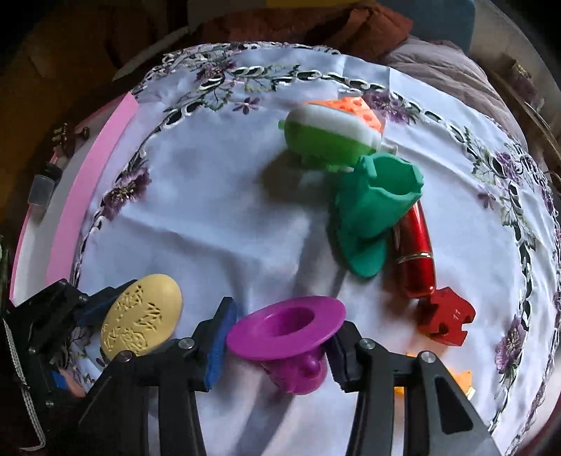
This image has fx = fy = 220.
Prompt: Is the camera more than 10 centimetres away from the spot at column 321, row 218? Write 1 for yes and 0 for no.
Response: 1

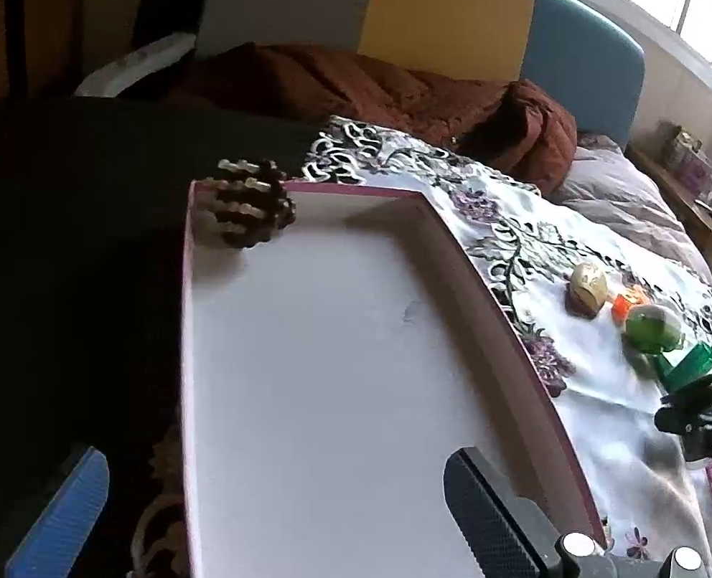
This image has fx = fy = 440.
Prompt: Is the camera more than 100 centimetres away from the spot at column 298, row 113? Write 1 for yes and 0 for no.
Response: 0

